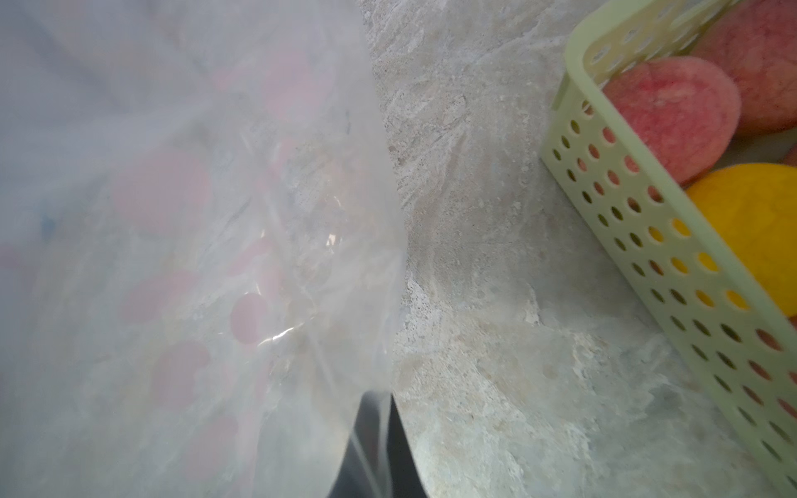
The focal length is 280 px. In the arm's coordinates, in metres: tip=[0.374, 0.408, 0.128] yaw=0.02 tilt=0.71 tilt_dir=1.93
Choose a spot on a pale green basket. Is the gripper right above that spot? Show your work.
Pale green basket: pixel (695, 303)
Spot straight below the gripper: (424, 358)
Offset right in the picture ≈ 0.129 m
Offset up in the picture ≈ 0.034 m
Picture right, in the arm's axes = (cos(yaw), sin(yaw)) = (cos(0.02), sin(0.02)) = (1.000, 0.020)
Picture up, in the arm's axes = (-sin(yaw), cos(yaw)) = (-0.020, 1.000)
Move = offset right × picture right + offset up × picture up = 0.129 × (1.000, 0.020) + 0.034 × (-0.020, 1.000) = (0.128, 0.037) m
Goal = tip + move = (0.374, 0.408) + (0.128, 0.037) = (0.502, 0.445) m
Length of the move = √(0.128² + 0.037²) = 0.133 m
Lined up (within 0.02 m)? 0.133 ≥ 0.02, so no
